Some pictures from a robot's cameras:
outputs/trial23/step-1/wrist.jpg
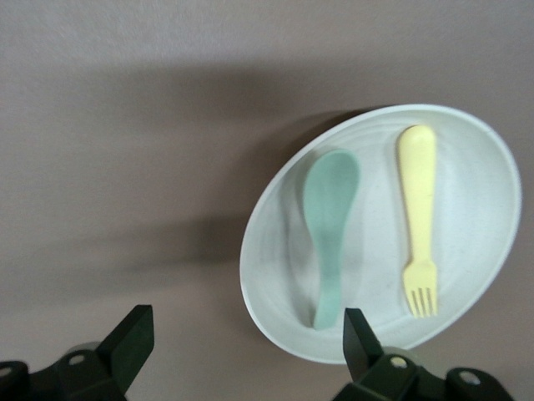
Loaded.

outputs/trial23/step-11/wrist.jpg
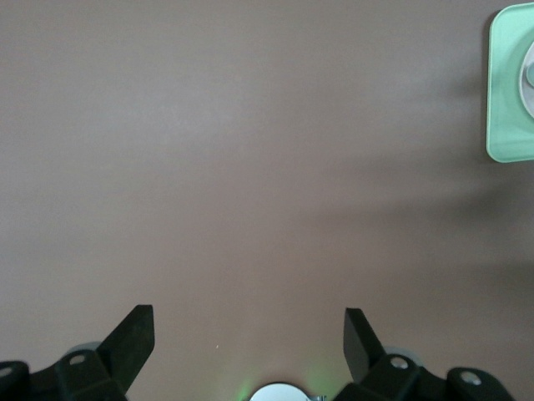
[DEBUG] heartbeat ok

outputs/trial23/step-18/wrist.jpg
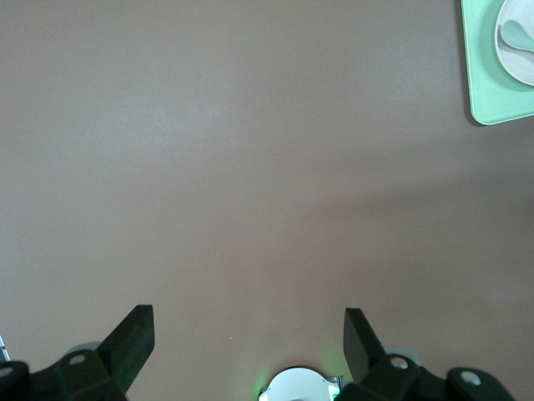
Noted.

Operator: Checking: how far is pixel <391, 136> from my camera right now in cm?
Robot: 62.3
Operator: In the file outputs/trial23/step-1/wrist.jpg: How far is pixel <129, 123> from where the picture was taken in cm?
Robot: 17.9
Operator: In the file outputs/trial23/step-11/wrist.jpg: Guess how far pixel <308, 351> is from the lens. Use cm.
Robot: 70.1
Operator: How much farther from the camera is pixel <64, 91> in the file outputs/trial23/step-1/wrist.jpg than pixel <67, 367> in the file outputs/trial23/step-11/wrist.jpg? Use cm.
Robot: 6.3
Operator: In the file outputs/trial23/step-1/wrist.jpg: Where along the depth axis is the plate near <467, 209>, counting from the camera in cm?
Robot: 24.6
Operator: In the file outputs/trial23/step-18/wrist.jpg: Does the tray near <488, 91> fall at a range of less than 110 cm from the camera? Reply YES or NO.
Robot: YES
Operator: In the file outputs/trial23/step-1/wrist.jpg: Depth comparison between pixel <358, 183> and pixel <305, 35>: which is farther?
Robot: pixel <358, 183>
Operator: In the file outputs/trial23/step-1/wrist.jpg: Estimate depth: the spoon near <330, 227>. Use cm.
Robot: 21.9
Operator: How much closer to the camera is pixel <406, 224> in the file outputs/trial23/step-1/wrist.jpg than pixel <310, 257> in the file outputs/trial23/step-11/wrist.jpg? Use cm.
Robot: 41.5
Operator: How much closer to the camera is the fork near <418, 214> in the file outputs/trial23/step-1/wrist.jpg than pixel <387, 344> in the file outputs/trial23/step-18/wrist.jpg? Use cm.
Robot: 48.4
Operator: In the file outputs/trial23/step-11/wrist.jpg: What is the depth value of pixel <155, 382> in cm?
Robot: 73.2
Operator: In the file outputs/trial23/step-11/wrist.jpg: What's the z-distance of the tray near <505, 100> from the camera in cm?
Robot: 57.7
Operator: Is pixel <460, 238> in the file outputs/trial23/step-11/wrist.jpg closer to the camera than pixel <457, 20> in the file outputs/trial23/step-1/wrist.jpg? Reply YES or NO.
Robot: NO
